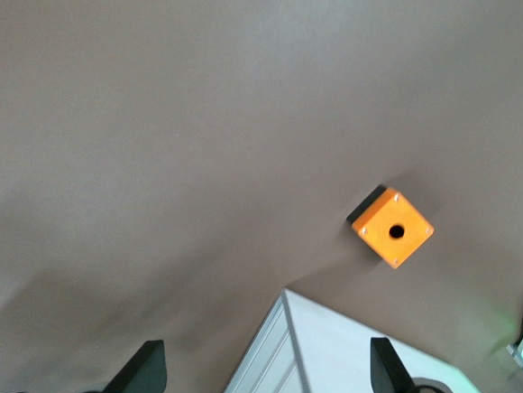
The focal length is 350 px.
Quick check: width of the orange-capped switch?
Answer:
I'd say 98 millimeters.
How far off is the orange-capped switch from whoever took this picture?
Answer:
The camera is 449 millimeters from the orange-capped switch.
